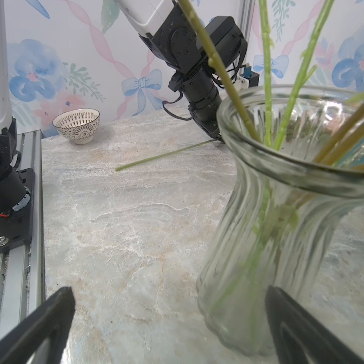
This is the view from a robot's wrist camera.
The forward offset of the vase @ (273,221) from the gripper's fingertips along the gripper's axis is 3.4 cm.
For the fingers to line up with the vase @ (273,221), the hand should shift 6.1 cm right.
